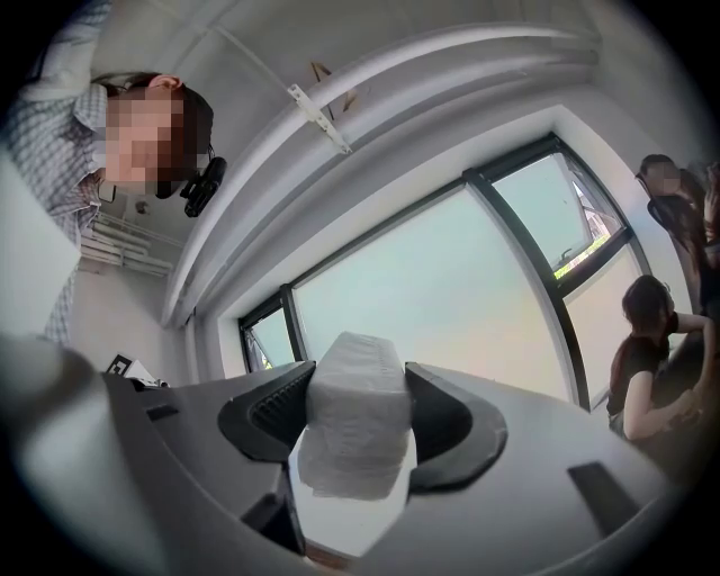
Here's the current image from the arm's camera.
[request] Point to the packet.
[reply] 352,425
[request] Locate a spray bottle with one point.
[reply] I can't find the spray bottle in this picture.
